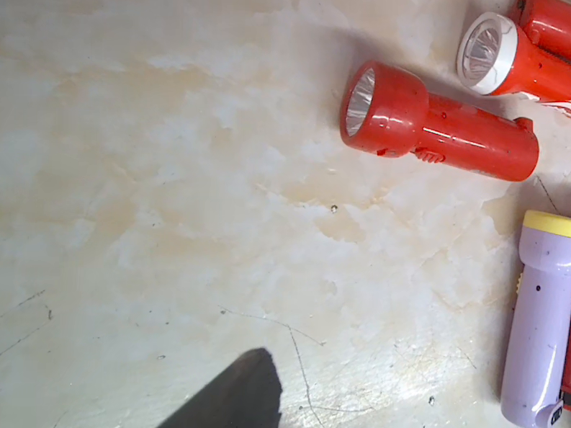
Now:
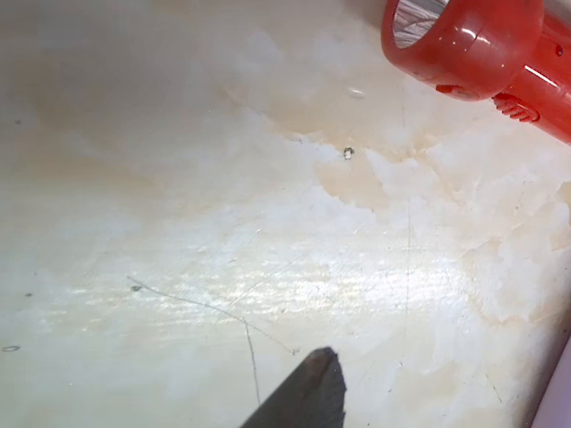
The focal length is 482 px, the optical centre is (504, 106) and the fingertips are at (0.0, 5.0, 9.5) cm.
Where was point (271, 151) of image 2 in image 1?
[287, 215]
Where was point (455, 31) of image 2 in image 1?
[375, 119]
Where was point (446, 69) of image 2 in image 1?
[377, 141]
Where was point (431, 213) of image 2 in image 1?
[395, 237]
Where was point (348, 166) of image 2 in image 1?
[335, 216]
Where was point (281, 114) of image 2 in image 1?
[290, 192]
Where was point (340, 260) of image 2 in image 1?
[341, 277]
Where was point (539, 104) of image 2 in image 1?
[442, 150]
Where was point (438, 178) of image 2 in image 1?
[395, 214]
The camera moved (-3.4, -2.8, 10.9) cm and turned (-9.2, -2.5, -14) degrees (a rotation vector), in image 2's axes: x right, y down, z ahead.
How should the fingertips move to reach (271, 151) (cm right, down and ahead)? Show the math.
In image 1: (287, 215)
Lens distortion: small, but non-square pixels can throw off triangulation
Depth by eye ≈ 14.7 cm
Right of the camera = (x − centre x) × depth / focal length = (271 − 504) × 14.7 / 482 = -7.1 cm
Down from the camera = (y − centre y) × depth / focal length = (151 − 106) × 14.7 / 482 = 1.4 cm
From the fingertips = (right, down, depth) − fingertips = (-7.1, 1.4, 14.7) − (0.0, 5.0, 9.5) = (-7.1, -3.6, 5.2) cm
Between the fingers? no
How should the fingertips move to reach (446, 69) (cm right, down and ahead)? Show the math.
In image 1: (377, 141)
Lens distortion: small
With the camera's turn undone = (377, 141) rotated by (9.2, 2.5, 14) degrees = (403, 35)
Disparity in x = 403 − 446 = -43 px
Pixels from centre = 403 − 504 = -101 px
Depth = (focal length × move right − pixels from centre × move ahead) / disparity = (482 × (-3.4) − (-101) × 10.9) / (-43) = (-1638.8 − (-1100.9)) / (-43) = -537.9 / (-43) = 12.5 cm
Right of the camera = (x − centre x) × depth / focal length = (446 − 504) × 12.5 / 482 = -1.5 cm
Down from the camera = (y − centre y) × depth / focal length = (69 − 106) × 12.5 / 482 = -1.0 cm
From the fingertips = (right, down, depth) − fingertips = (-1.5, -1.0, 12.5) − (0.0, 5.0, 9.5) = (-1.5, -6.0, 3.0) cm
Between the fingers? no
